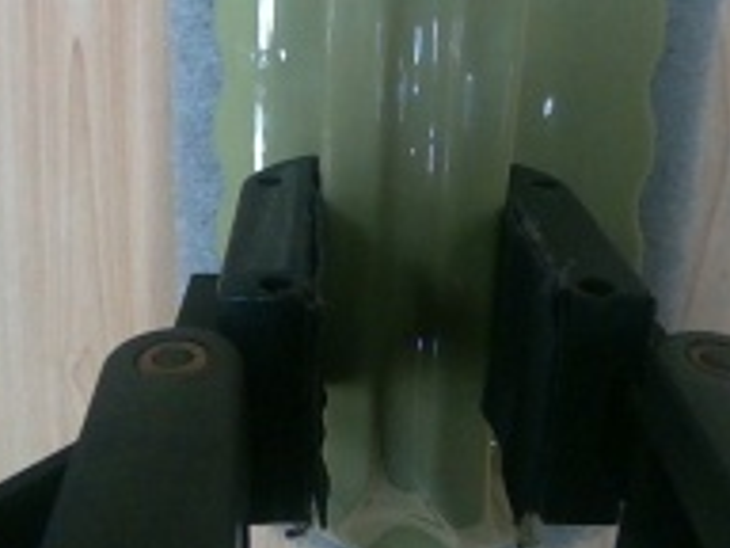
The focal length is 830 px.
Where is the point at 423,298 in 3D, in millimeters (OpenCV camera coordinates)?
(7, 3, 97)

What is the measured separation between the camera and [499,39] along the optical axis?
90mm

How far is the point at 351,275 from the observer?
0.316 ft

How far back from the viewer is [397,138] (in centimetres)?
9.2

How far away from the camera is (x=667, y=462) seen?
0.071 metres

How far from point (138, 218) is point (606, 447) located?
0.171m

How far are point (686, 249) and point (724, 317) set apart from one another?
0.048 ft

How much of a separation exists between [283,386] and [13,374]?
0.231m

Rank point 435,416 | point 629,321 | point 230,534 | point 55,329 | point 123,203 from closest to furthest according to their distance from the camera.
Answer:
point 230,534
point 629,321
point 435,416
point 123,203
point 55,329

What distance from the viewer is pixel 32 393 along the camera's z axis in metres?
0.276

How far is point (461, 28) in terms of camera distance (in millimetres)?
89

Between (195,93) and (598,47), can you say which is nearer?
(598,47)

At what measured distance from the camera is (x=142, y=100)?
0.213 m

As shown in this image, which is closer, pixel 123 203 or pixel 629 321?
pixel 629 321

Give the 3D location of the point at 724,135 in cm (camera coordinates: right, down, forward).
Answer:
(6.4, -2.5, 14.9)

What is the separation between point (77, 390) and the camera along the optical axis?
26.4 cm

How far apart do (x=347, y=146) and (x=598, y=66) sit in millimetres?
41

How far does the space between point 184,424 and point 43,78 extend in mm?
194

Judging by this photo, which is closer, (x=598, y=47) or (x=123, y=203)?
(x=598, y=47)

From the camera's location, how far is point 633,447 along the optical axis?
8.0 cm

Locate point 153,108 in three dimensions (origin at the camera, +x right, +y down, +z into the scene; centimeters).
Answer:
(-5.6, -4.4, 21.2)

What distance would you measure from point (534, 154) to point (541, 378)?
0.043 m

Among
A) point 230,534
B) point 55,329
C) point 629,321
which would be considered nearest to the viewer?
point 230,534
